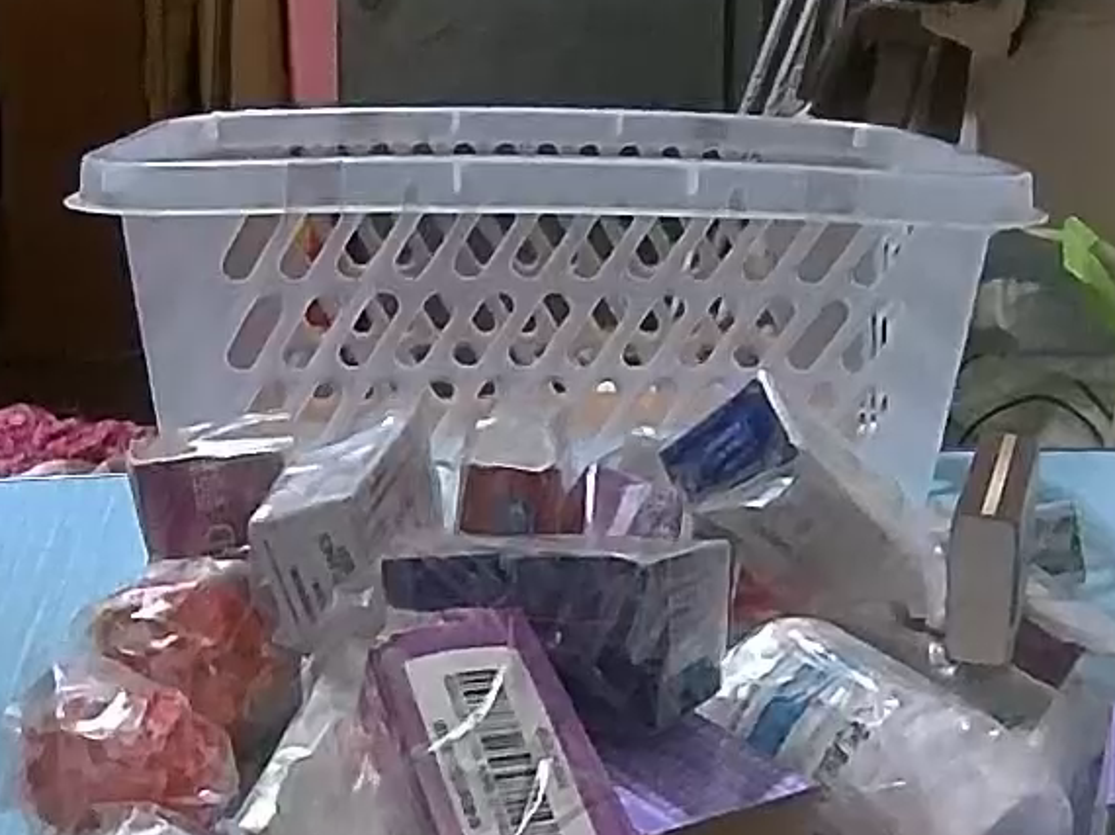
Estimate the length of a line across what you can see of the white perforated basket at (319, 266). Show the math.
Real size ~ 25.0 cm
Opposite edges: (128, 241), (968, 314)
Size in the image = sqrt((968 - 128)**2 + (314 - 241)**2) = 843 px
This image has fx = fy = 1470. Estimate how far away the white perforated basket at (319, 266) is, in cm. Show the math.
Depth = focal length * real size / size in the image = 1470 * 25.0 / 843 = 43.6 cm
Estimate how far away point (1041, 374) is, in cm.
112.1
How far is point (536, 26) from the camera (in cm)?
270.7
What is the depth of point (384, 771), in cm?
26.1
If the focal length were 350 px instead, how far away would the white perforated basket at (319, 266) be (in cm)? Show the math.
Depth = focal length * real size / size in the image = 350 * 25.0 / 843 = 10.4 cm
